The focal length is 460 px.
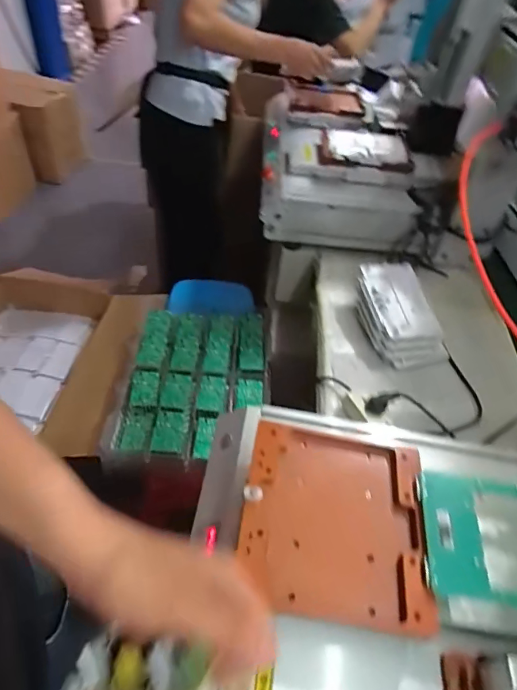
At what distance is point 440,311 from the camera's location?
99.4 cm

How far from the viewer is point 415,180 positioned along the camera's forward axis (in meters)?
1.112

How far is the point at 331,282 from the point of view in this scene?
1.069 metres

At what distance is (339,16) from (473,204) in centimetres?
122.5

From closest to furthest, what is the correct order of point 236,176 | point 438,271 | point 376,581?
point 376,581
point 438,271
point 236,176

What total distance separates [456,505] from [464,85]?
0.899 meters

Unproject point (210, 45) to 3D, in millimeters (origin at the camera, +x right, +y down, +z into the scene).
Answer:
(-115, -718, 1092)

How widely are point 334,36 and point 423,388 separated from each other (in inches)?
62.16

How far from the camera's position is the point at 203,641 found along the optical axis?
26.3 centimetres

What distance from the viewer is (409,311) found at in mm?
924

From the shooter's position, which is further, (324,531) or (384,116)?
(384,116)

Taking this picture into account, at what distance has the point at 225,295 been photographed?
1.444 meters

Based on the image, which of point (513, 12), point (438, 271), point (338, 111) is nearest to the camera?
point (513, 12)

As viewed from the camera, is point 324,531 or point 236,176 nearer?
point 324,531

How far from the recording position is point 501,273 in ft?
3.663

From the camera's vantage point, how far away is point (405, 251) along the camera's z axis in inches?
44.30

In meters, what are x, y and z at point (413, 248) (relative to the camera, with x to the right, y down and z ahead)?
(0.381, -0.237, 1.120)

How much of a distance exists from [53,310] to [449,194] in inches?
51.46

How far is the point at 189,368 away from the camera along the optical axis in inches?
44.50

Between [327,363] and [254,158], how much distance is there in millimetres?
1125

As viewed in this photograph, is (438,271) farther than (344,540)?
Yes

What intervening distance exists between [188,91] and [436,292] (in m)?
0.807

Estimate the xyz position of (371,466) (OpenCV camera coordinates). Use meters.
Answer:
(0.136, 0.145, 0.545)
